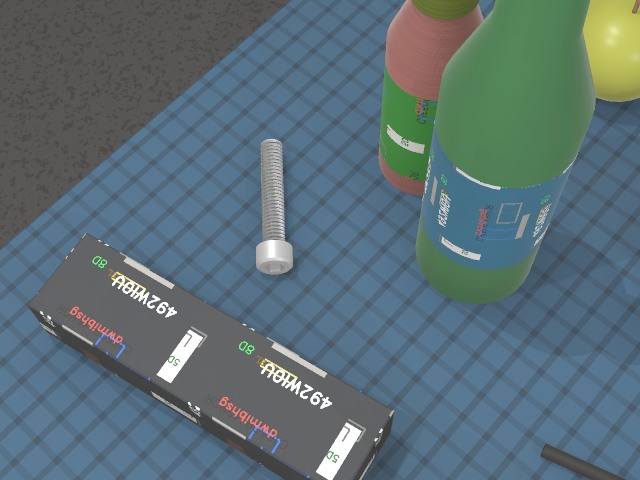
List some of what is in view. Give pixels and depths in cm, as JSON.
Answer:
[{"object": "bolt", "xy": [273, 212], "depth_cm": 49.2}]

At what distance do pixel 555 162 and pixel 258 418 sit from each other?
0.550 ft

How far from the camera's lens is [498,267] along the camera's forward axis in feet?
1.462

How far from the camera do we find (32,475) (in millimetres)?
447

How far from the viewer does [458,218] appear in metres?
0.415

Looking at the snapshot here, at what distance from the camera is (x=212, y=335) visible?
0.440 m

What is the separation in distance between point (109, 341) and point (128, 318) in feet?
0.045

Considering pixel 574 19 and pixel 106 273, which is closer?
pixel 574 19

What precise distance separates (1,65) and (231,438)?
1061 millimetres

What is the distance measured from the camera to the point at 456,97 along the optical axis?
1.189ft

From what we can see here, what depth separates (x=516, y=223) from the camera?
40.8cm

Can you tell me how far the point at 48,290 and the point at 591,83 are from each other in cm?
26.0

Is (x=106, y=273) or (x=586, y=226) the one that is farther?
(x=586, y=226)

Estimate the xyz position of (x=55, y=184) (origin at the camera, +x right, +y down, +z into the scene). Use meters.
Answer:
(-0.348, -0.073, 1.264)

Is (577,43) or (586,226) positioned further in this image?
(586,226)

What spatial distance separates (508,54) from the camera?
334 mm

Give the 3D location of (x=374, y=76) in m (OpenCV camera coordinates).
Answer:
(0.031, -0.093, 0.549)

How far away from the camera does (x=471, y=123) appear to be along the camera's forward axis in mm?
360
